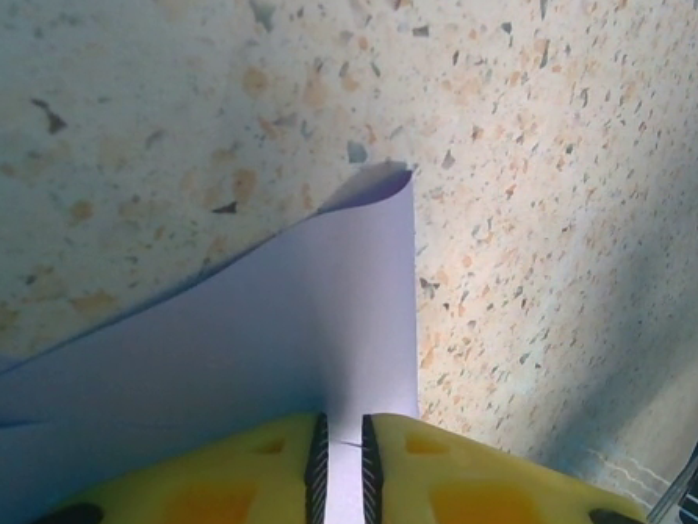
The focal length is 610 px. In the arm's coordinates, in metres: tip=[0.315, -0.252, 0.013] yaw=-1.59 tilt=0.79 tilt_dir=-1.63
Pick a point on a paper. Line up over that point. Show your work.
Paper: at (305, 313)
Where the gripper would land: (330, 432)
Offset right in the picture ≈ -0.003 m
Offset up in the picture ≈ 0.025 m
Picture right, in the arm's axes = (cos(yaw), sin(yaw)) = (cos(-1.59), sin(-1.59)) = (-0.019, -1.000)
Picture up, in the arm's axes = (-sin(yaw), cos(yaw)) = (1.000, -0.019)
Move = offset right × picture right + offset up × picture up = -0.003 × (-0.019, -1.000) + 0.025 × (1.000, -0.019) = (0.025, 0.003) m
Target = tip + move = (0.315, -0.252) + (0.025, 0.003) = (0.340, -0.249) m
Length of the move = √(0.025² + 0.003²) = 0.025 m
Lined up before the move (within 0.02 m)? 0.025 ≥ 0.02, so no
